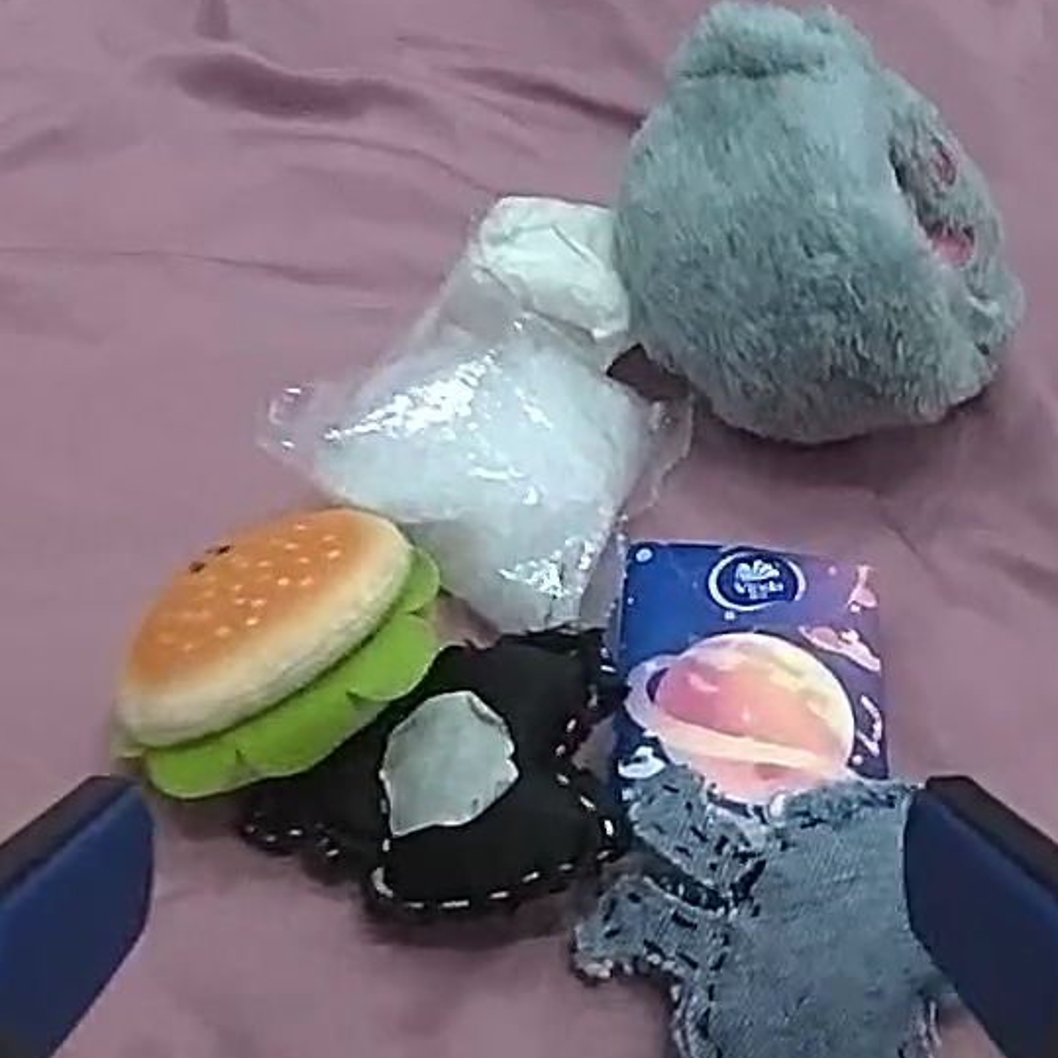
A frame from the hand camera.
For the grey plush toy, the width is 9.2cm.
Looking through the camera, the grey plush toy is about 28.4cm away.
